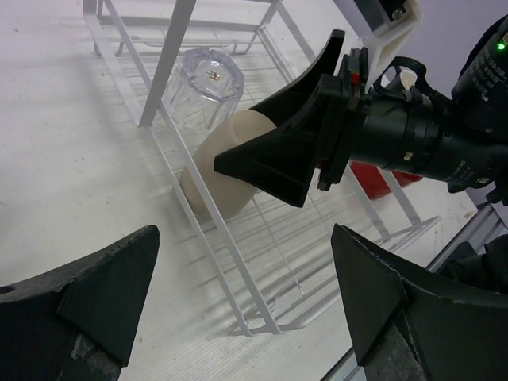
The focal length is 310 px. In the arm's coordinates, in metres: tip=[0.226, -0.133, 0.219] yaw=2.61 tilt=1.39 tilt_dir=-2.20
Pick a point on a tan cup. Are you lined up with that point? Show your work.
Tan cup: pixel (228, 193)
Where the gripper would land if lowered straight down: (154, 311)
Error right in the image ≈ 0.034 m
Error up in the image ≈ 0.092 m
Image right, in the arm's axes = (cos(yaw), sin(yaw)) = (cos(2.61), sin(2.61)) = (-0.862, 0.507)
Image up, in the arm's axes = (-sin(yaw), cos(yaw)) = (-0.507, -0.862)
Move = error right · image right + error up · image up = 0.034 · (-0.862, 0.507) + 0.092 · (-0.507, -0.862) = (-0.076, -0.062) m
Target = tip + move = (0.226, -0.133) + (-0.076, -0.062) = (0.150, -0.195) m
Length of the move = √((-0.076)² + (-0.062)²) = 0.098 m
Lined up (within 0.02 m)? 0.098 ≥ 0.02, so no
